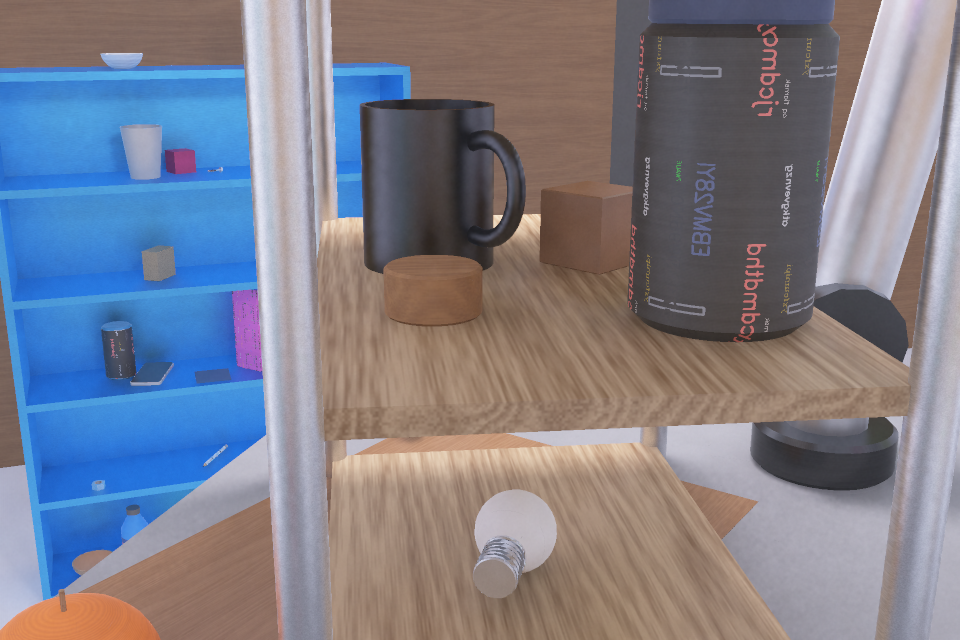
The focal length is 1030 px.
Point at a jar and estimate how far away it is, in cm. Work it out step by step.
Pixel: (730, 165)
Opposite edges: (634, 164), (826, 173)
Size in the image = √((826 - 634)² + (173 - 164)²) = 192 px
Physical size ≈ 8.2 cm
Depth = focal length × physical size / size in the image = 1030 × 8.2 / 192 = 44.0 cm
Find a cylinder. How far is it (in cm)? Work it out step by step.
Pixel: (433, 290)
Opposite edges: (384, 291), (481, 291)
Size in the image = 481 - 384 = 97 px
Physical size ≈ 4.5 cm
Depth = focal length × physical size / size in the image = 1030 × 4.5 / 97 = 47.8 cm
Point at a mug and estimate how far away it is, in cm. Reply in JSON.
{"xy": [435, 180], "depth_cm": 55.1}
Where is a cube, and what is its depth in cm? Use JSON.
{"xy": [586, 226], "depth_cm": 57.2}
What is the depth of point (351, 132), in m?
2.461
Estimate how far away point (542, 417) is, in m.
0.390
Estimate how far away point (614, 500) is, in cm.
71.2
